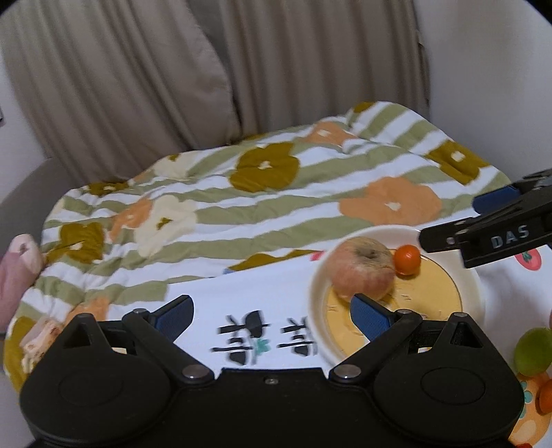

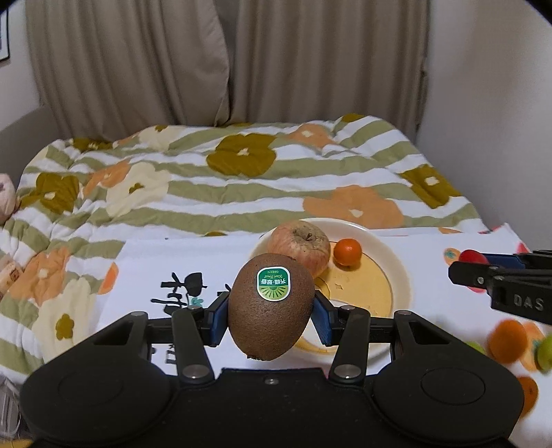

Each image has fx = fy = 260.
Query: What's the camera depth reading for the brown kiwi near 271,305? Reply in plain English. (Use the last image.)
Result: It's 12.1cm away.
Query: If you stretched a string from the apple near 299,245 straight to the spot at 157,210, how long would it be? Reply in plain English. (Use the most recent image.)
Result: I get 58.1cm.
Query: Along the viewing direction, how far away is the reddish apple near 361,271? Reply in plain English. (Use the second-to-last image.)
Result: The depth is 22.6cm.
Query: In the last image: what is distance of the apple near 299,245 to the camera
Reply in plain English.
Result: 25.9cm, roughly.
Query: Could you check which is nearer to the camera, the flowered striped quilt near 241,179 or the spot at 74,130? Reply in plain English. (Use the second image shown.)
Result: The flowered striped quilt near 241,179 is closer to the camera.
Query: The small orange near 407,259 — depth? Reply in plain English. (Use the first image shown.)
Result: Estimated at 25.9cm.
